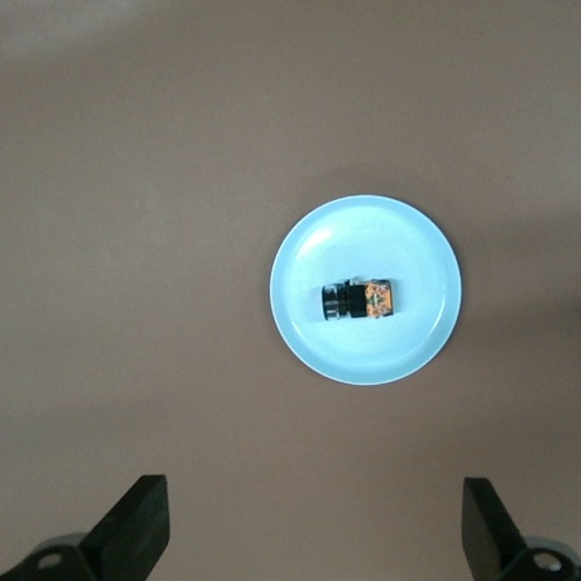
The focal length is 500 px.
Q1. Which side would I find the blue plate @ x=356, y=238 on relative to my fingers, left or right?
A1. Right

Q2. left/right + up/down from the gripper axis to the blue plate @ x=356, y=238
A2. Right 0.019 metres, then up 0.109 metres

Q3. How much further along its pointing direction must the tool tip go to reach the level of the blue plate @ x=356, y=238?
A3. 0.335 metres

